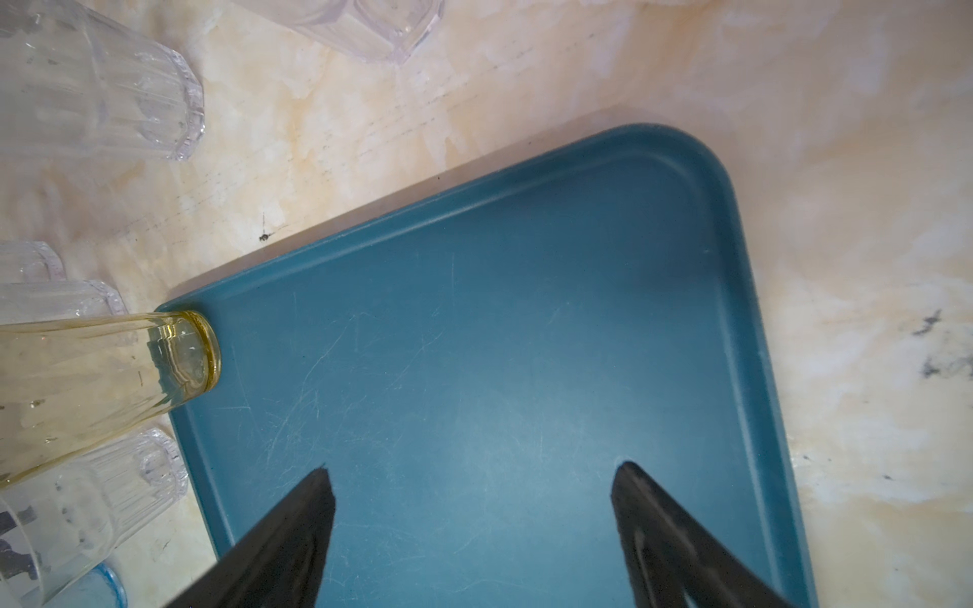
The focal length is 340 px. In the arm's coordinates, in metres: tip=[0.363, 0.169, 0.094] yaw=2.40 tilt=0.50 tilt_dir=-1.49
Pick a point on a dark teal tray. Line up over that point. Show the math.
Dark teal tray: pixel (518, 336)
Spot straight below the gripper: (537, 382)
Offset right in the image ≈ -0.010 m
Offset up in the image ≈ 0.021 m
Image right, in the arm's axes = (cos(yaw), sin(yaw)) = (cos(2.40), sin(2.40)) = (-0.737, 0.675)
Image up, in the arm's axes = (-sin(yaw), cos(yaw)) = (-0.675, -0.737)
Move = offset right × image right + offset up × image up = -0.010 × (-0.737, 0.675) + 0.021 × (-0.675, -0.737) = (-0.007, -0.022) m
New position = tip + move = (0.363, 0.169) + (-0.007, -0.022) = (0.356, 0.147) m
Length of the move = √((-0.007)² + (-0.022)²) = 0.023 m
Lined up before the move (within 0.02 m)? 0.023 ≥ 0.02, so no
